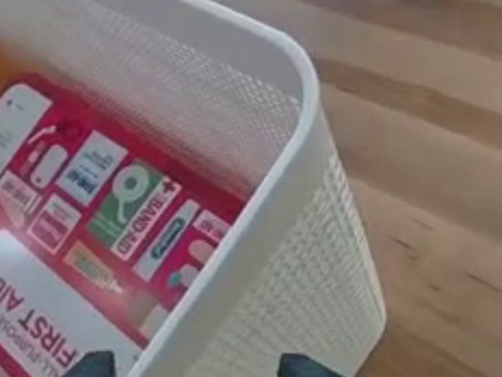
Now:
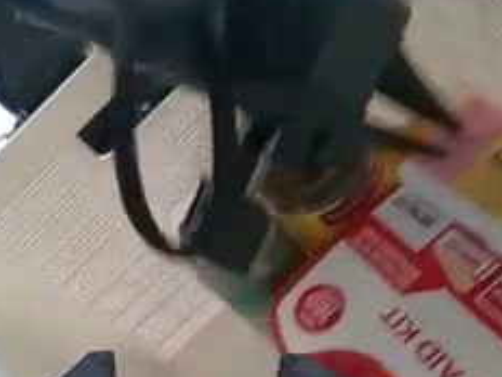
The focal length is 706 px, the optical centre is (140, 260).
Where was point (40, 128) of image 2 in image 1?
out of view
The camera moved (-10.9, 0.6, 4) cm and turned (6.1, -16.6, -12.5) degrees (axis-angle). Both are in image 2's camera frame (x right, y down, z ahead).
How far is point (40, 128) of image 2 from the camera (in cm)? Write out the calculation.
Same point in image 1: out of view, so can't triangulate
Depth ~ 40.5 cm
